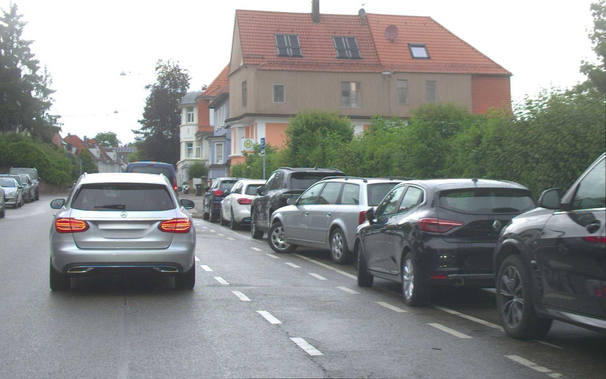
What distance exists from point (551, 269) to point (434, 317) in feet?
6.87

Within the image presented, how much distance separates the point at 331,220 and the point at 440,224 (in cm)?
700

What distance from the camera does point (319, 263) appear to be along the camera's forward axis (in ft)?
55.5

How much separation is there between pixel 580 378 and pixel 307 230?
12585 millimetres

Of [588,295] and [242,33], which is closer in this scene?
[588,295]

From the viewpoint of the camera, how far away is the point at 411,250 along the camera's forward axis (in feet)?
40.4

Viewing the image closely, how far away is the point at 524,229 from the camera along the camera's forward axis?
9.34m

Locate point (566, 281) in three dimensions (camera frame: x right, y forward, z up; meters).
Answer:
(2.12, 8.64, -0.76)

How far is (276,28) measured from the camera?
2876 inches

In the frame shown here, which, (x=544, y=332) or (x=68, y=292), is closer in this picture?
(x=544, y=332)

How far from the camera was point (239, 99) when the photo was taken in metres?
78.5

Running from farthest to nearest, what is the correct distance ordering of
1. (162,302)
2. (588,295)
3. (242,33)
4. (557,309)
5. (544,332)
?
(242,33)
(162,302)
(544,332)
(557,309)
(588,295)

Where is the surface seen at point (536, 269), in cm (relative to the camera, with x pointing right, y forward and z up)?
(203, 934, -72)

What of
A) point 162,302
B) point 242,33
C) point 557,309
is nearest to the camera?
point 557,309

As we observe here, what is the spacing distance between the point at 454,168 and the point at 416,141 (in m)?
1.92

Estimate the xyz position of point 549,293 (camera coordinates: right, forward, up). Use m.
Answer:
(2.05, 8.89, -0.88)

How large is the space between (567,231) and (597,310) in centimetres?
76

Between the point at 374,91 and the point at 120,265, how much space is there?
6024cm

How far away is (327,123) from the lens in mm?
40016

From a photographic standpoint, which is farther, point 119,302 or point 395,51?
point 395,51

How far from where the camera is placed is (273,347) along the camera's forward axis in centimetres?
870

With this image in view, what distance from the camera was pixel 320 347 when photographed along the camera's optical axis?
28.8 ft

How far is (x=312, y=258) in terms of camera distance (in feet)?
58.9
